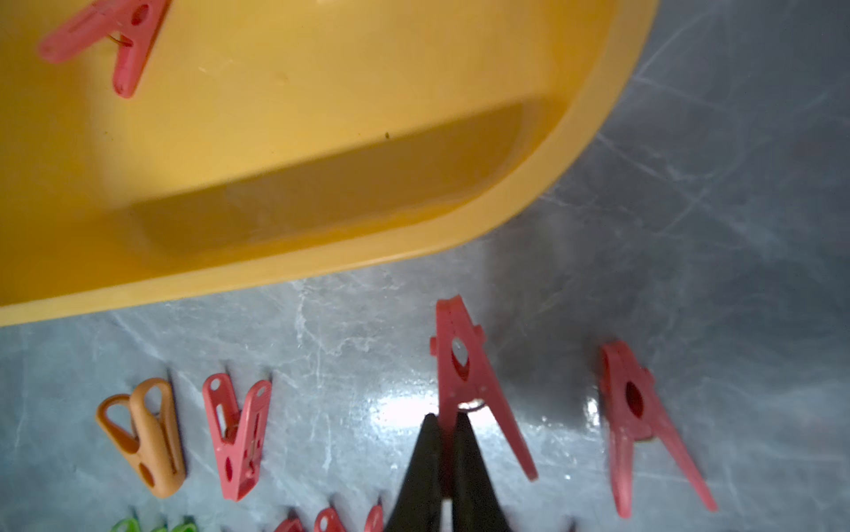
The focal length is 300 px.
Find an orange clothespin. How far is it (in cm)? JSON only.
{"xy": [143, 438], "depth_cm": 15.0}
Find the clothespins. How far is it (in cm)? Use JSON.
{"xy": [235, 475], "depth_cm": 14.1}
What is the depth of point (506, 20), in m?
0.110
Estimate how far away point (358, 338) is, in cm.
13.3
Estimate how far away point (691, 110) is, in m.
0.100
